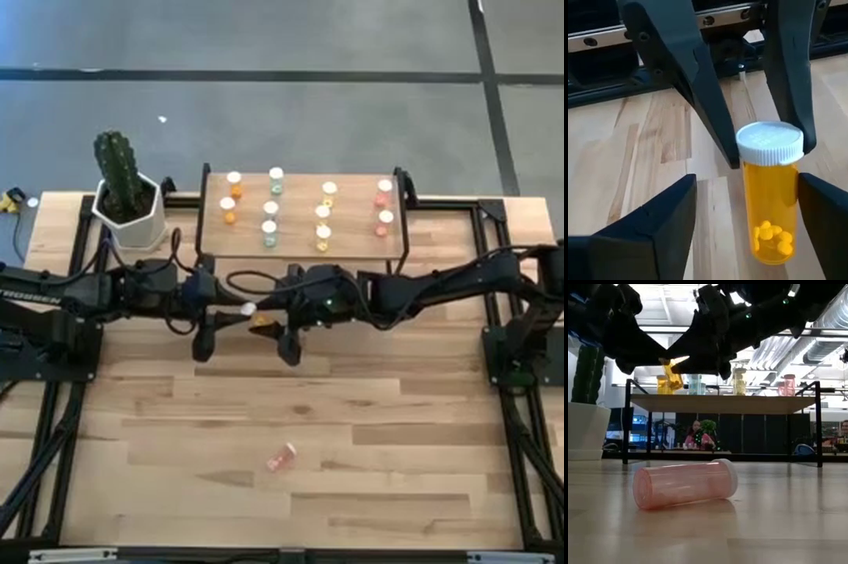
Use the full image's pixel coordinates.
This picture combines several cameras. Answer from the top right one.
- measured fingertip distance to the orange medicine bottle at (772,204): 14 mm
